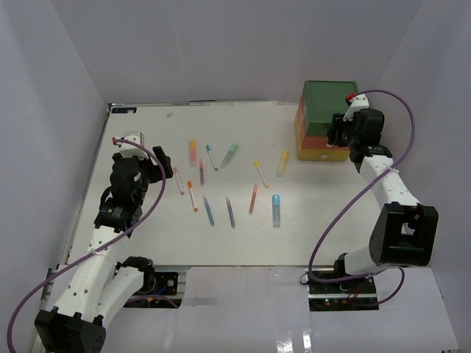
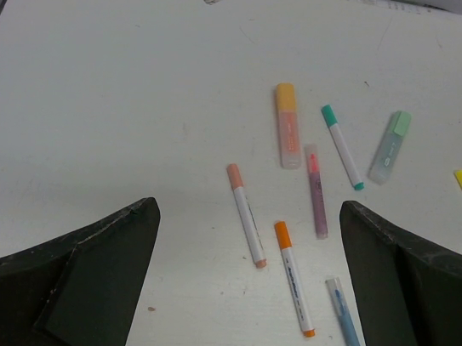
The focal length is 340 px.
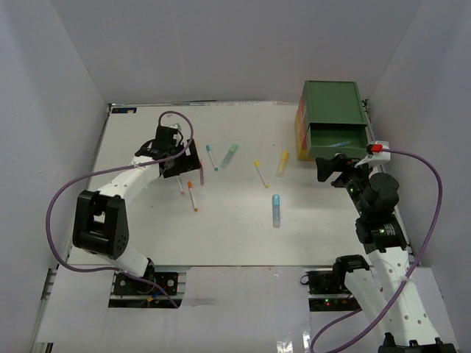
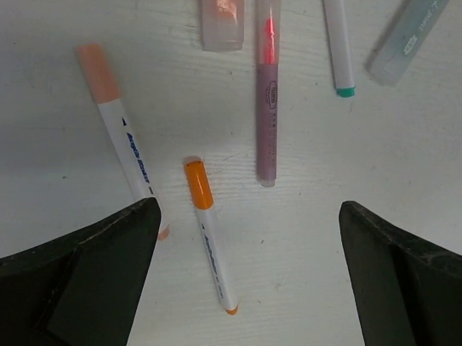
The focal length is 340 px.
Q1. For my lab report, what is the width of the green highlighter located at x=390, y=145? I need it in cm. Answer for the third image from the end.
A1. 2.8 cm

